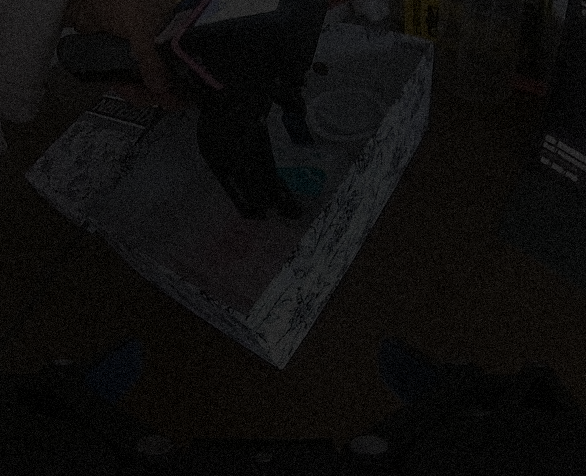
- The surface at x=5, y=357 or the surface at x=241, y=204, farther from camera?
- the surface at x=5, y=357
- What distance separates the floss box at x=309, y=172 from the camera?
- 303 millimeters
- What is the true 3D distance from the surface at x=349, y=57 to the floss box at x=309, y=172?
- 130 millimeters
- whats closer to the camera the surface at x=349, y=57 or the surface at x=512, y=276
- the surface at x=512, y=276
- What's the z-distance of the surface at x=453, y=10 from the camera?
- 308 millimeters
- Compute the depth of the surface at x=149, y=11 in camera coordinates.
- 165 millimeters
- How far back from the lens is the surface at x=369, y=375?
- 231 millimeters
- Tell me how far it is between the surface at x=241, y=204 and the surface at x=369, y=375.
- 140 millimeters
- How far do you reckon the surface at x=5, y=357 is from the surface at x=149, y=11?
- 344 millimeters
